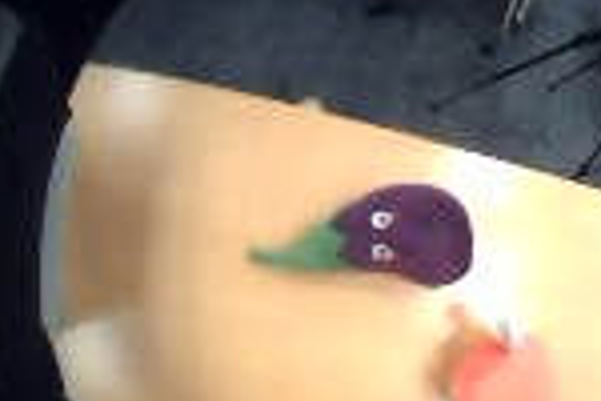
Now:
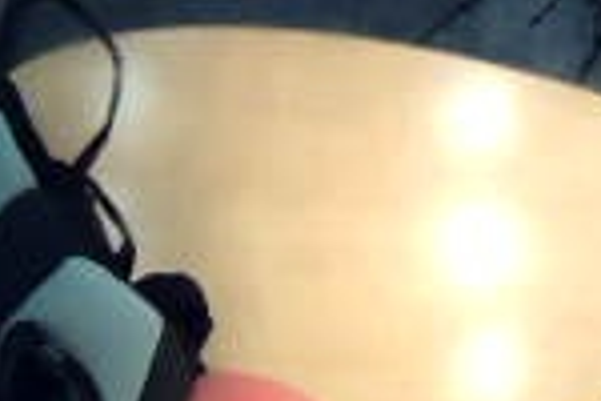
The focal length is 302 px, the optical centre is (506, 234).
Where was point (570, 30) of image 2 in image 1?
[584, 101]
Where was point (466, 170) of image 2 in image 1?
[522, 275]
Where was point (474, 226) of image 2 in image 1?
[523, 319]
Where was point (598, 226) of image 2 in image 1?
out of view
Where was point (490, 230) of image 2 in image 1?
[534, 322]
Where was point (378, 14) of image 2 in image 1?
[410, 67]
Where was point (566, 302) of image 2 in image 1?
[583, 376]
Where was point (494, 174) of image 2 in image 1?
[541, 277]
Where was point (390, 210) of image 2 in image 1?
[465, 306]
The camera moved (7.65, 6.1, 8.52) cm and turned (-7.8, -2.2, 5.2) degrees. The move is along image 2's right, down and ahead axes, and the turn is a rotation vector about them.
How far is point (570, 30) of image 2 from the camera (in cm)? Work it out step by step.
Match in image 1: (584, 101)
Lens distortion: too large to triangulate
Depth ≈ 140.8 cm
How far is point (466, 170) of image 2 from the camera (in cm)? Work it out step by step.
Match in image 1: (522, 275)
Lens distortion: small
Without the rotation = (522, 275) rotated by (7.8, 2.2, -5.2) degrees = (535, 232)
Parallax in x = 535 - 466 = 69 px
Pixels from centre = 535 - 506 = 29 px
Depth = (focal length · move right - pixels from centre · move ahead) / parallax = (302 · 7.65 - 29 · 8.52) / 69 = (2310.3 - 247.08) / 69 = 2063.22 / 69 = 29.9 cm
